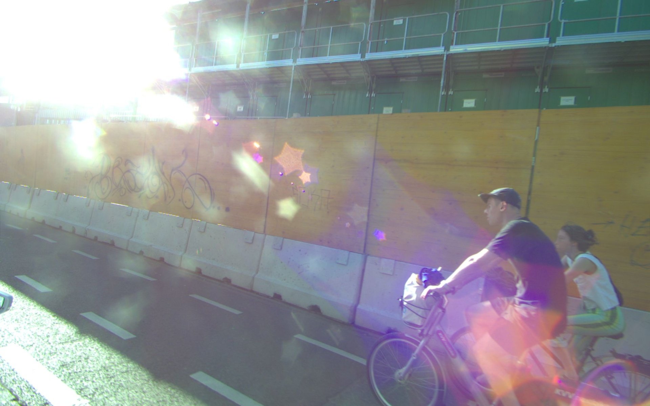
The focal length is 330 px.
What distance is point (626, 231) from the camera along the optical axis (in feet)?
11.5

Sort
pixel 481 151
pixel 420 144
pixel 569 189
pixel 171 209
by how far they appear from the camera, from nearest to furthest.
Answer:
pixel 569 189, pixel 481 151, pixel 420 144, pixel 171 209

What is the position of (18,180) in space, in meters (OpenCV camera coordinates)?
(-10.93, -1.07, 11.84)

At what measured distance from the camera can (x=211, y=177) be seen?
6.77m

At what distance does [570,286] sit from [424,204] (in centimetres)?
261

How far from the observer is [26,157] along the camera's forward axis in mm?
11417

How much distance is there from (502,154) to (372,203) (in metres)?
1.80

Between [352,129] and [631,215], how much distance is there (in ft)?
11.4

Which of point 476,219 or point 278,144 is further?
point 278,144

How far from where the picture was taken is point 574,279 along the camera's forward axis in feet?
6.65

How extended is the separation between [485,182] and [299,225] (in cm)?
290

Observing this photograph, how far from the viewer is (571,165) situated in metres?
3.75

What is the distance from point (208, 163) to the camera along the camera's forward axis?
683cm

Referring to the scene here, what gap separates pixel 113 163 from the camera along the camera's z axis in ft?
28.5

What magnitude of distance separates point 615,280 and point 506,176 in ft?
5.72

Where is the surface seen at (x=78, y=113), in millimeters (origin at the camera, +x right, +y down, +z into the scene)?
(-39683, -15203, 53477)

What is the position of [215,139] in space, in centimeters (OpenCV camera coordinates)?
(-223, -140, 673)

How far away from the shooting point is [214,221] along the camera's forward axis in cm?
668

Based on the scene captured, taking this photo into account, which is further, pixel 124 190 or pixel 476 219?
pixel 124 190

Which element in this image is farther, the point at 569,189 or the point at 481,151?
the point at 481,151

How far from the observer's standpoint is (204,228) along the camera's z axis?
6715 mm

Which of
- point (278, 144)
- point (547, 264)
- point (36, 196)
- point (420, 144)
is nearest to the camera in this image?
point (547, 264)

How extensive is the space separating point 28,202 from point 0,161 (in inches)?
142
